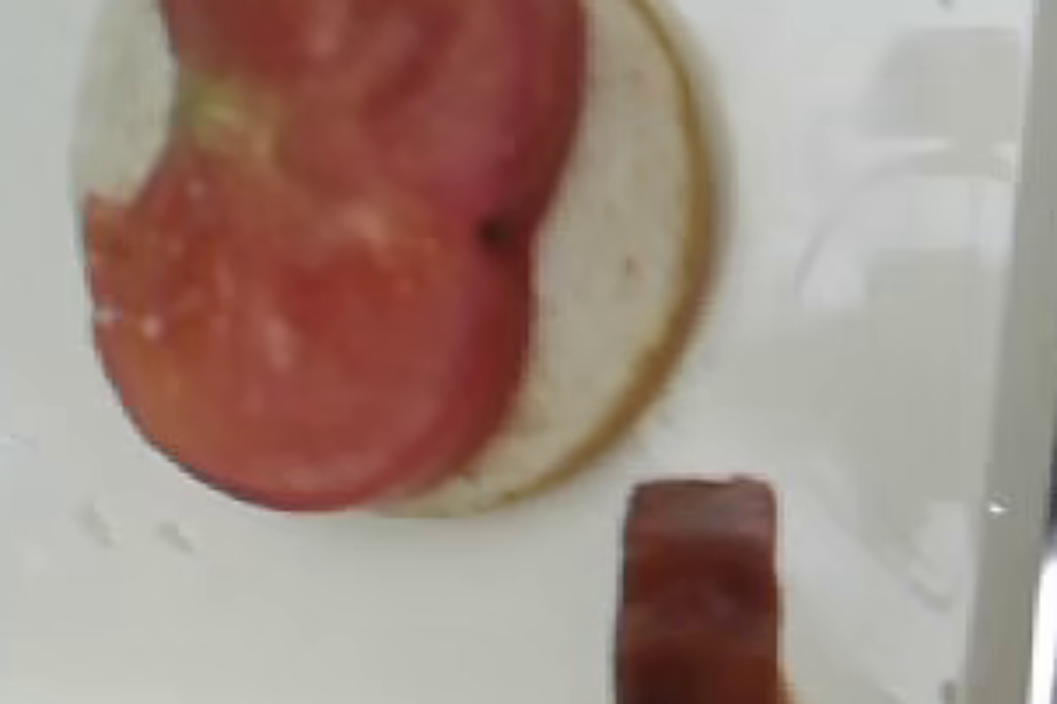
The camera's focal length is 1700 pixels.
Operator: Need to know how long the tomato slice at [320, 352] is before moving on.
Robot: 6.0cm
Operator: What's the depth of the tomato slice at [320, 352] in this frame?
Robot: 22.5cm
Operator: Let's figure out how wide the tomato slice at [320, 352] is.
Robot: 4.2cm
